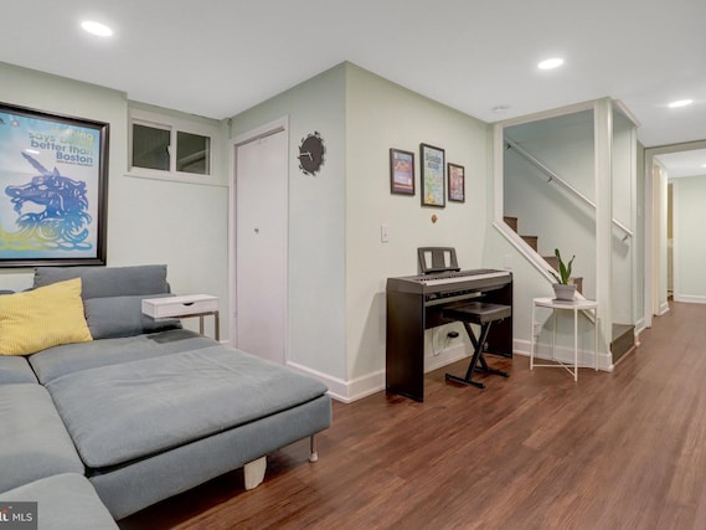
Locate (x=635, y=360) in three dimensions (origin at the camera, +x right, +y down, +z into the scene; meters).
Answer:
(2.67, 0.90, 3.87)

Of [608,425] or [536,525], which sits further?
[608,425]

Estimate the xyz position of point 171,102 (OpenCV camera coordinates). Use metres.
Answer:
(-1.60, -1.43, 3.56)

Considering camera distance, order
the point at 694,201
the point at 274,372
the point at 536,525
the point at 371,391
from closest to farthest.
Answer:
the point at 536,525 → the point at 274,372 → the point at 371,391 → the point at 694,201

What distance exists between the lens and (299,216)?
3232 millimetres

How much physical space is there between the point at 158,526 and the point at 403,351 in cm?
180

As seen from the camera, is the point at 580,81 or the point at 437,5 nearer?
the point at 437,5

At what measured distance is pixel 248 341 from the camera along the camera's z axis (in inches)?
155

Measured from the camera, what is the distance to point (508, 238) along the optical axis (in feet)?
13.4

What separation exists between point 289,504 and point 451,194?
114 inches

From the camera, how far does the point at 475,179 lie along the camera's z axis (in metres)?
4.11

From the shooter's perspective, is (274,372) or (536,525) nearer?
(536,525)

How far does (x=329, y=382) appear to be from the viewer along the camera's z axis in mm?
2992

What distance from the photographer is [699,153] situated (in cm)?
556

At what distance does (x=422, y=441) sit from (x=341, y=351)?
86 centimetres

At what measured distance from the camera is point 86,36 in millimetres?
2447

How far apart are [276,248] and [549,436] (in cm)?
242

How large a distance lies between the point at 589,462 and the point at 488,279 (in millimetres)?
1698

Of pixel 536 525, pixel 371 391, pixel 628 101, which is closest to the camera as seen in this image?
pixel 536 525

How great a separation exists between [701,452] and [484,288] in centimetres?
171

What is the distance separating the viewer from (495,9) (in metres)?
2.21

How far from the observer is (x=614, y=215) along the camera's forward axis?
467cm

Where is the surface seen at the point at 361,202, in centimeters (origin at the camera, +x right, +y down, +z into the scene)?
(6, -45, 294)
